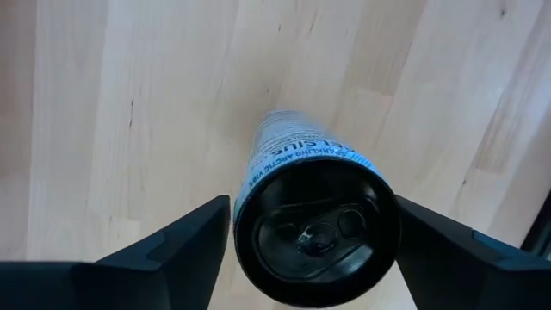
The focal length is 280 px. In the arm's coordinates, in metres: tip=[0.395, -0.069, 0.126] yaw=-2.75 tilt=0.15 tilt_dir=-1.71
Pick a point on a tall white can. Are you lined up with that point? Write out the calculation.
Tall white can: pixel (312, 215)
Going straight down, the gripper lands at: (303, 206)
Error right in the picture ≈ -0.001 m
Error up in the picture ≈ 0.005 m (measured parallel to the ground, though from here the point appears below the landing spot)
Picture right, in the arm's axes = (cos(yaw), sin(yaw)) = (cos(-2.75), sin(-2.75)) = (-0.924, -0.382)
Picture up, in the arm's axes = (-sin(yaw), cos(yaw)) = (0.382, -0.924)
Move = error right × picture right + error up × picture up = -0.001 × (-0.924, -0.382) + 0.005 × (0.382, -0.924) = (0.003, -0.004) m
Target = tip + move = (0.395, -0.069) + (0.003, -0.004) = (0.398, -0.073) m
Distance to move = √(0.003² + (-0.004)²) = 0.005 m
Lined up (within 0.02 m)? 0.005 < 0.02, so yes
